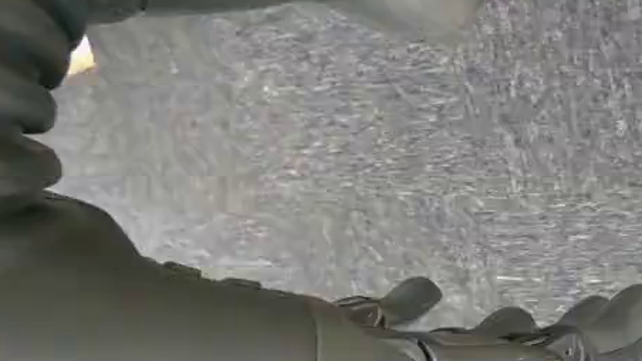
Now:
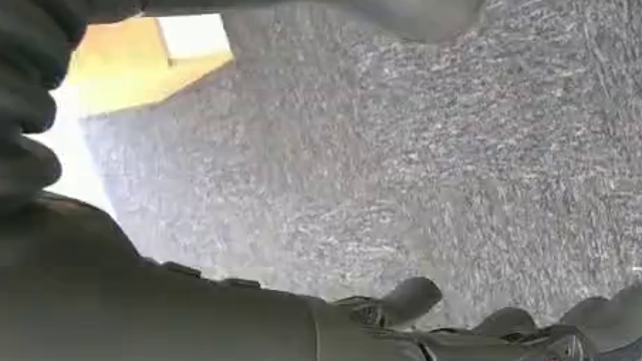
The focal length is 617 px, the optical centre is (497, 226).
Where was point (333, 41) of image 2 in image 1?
[210, 57]
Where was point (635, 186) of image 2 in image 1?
[500, 205]
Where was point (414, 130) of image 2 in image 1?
[293, 146]
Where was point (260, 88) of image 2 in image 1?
[127, 98]
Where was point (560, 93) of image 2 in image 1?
[433, 118]
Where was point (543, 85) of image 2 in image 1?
[418, 111]
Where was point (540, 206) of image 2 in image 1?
[415, 222]
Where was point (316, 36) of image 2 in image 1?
[193, 50]
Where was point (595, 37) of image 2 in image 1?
[465, 71]
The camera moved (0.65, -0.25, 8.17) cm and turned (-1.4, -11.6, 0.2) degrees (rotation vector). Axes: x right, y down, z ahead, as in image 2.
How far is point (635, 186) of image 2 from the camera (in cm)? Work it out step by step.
Same point in image 1: (500, 205)
Lens distortion: small
Without the rotation = (500, 205) rotated by (1.4, 11.6, -0.2) degrees = (627, 189)
Shift in x = 627 - 635 = -8 px, too small to triangulate
Depth ≈ 78.0 cm
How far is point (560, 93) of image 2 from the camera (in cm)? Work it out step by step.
Same point in image 1: (433, 118)
Lens distortion: small
Without the rotation = (433, 118) rotated by (1.4, 11.6, -0.2) degrees = (558, 102)
Shift in y = 102 - 93 = 9 px, too small to triangulate
Depth ≈ 80.8 cm
